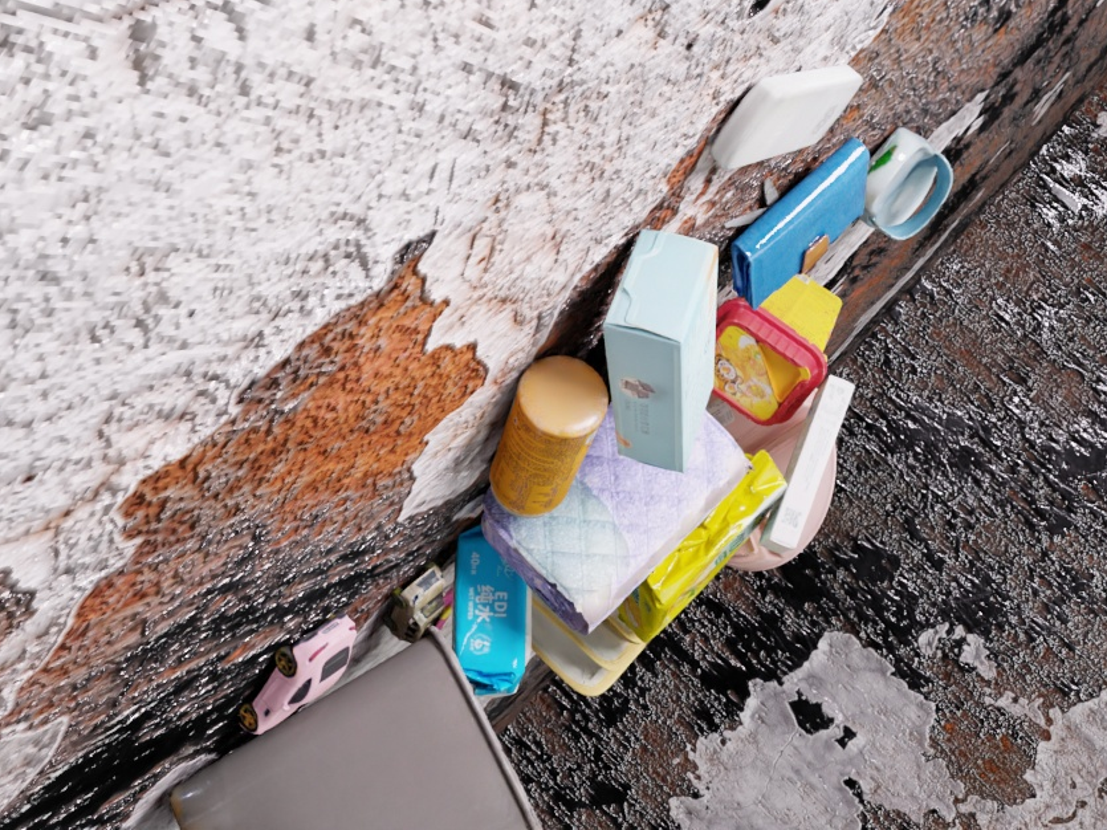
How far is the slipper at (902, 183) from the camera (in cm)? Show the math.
Edge pixels: (927, 141), (867, 223)
Actual span across the line of sight ~ 10.2 cm
Span in the image = sqrt((927 - 867)**2 + (223 - 141)**2) = 102 px
Focal length ~ 1220 px
Distance from the camera = focal length * actual span / span in the image = 1220 * 10.2 / 102 = 122.0 cm
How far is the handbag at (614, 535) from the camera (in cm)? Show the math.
Edge pixels: (528, 585), (707, 411)
Actual span across the line of sight ~ 19.7 cm
Span in the image = sqrt((707 - 528)**2 + (585 - 411)**2) = 250 px
Distance from the camera = focal length * actual span / span in the image = 1220 * 19.7 / 250 = 96.1 cm
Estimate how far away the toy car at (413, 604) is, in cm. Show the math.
Edge pixels: (449, 574), (392, 633)
Actual span across the line of sight ~ 6.6 cm
Span in the image = sqrt((449 - 392)**2 + (633 - 574)**2) = 82 px
Distance from the camera = focal length * actual span / span in the image = 1220 * 6.6 / 82 = 98.2 cm
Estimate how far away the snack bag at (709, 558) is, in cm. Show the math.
Edge pixels: (775, 463), (628, 632)
Actual span across the line of sight ~ 20.4 cm
Span in the image = sqrt((775 - 628)**2 + (632 - 463)**2) = 224 px
Distance from the camera = focal length * actual span / span in the image = 1220 * 20.4 / 224 = 111.1 cm
